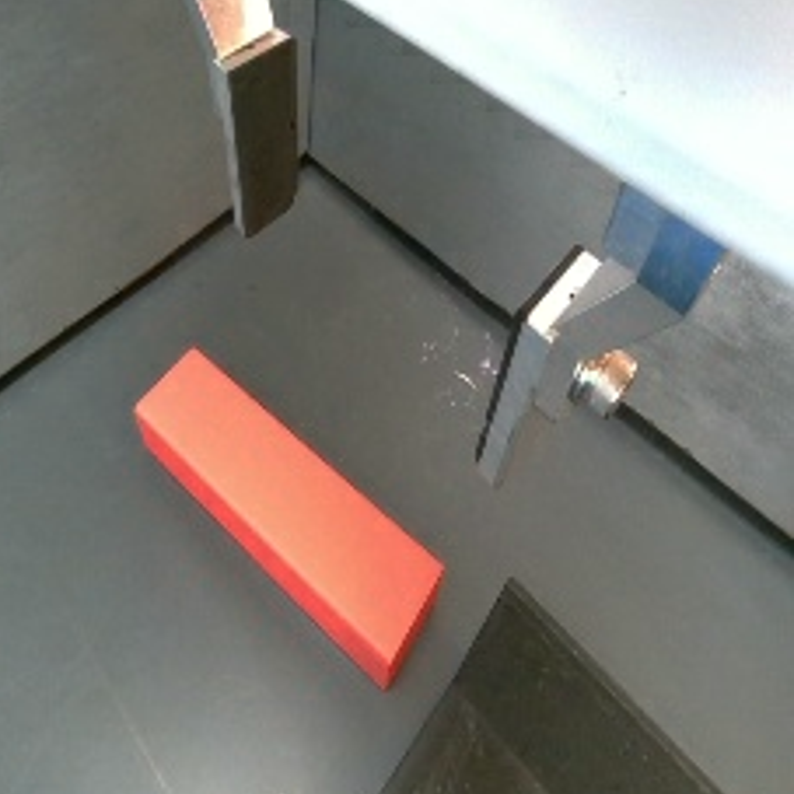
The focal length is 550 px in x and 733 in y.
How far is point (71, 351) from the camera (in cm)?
31.3
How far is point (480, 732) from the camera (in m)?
0.213
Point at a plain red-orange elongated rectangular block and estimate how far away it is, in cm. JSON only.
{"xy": [341, 557], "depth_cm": 22.7}
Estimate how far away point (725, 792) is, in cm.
20.9
